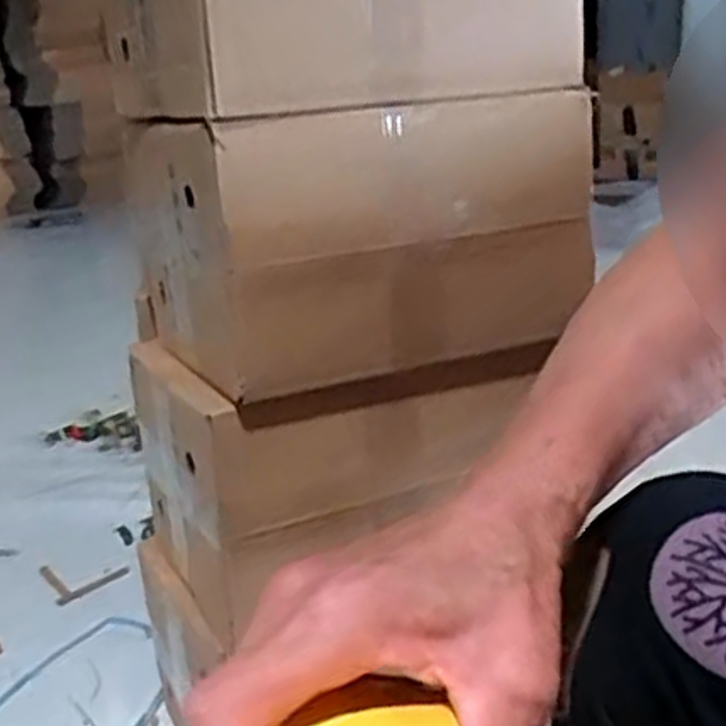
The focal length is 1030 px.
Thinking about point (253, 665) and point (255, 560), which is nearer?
point (253, 665)

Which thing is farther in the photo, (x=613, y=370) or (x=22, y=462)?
(x=22, y=462)

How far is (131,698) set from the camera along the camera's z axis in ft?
3.470

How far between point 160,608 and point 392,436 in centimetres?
32.5

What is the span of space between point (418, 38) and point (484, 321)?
216 mm

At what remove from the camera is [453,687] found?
28.3cm

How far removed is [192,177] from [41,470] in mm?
1108

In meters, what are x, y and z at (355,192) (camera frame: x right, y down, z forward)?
(-0.005, -0.119, 0.715)

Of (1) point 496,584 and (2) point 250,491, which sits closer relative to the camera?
(1) point 496,584

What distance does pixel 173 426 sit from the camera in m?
0.795

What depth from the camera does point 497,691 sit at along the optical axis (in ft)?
0.927

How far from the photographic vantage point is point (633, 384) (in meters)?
0.389

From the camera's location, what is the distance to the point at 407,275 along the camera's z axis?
739mm

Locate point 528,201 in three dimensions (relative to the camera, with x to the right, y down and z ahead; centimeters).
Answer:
(12.7, -12.4, 78.4)

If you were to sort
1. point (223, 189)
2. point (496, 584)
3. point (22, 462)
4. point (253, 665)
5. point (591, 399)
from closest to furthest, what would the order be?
point (253, 665)
point (496, 584)
point (591, 399)
point (223, 189)
point (22, 462)

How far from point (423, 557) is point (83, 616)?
1.008 metres

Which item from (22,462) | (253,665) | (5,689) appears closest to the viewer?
(253,665)

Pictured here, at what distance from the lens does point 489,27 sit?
76.5 cm

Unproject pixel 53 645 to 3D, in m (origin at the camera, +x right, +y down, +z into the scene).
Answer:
(-0.342, 0.312, 1.154)

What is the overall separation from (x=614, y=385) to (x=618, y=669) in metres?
0.101

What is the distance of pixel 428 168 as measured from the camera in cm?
73.9

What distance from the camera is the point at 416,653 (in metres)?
0.284

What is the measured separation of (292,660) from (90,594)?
41.89 inches
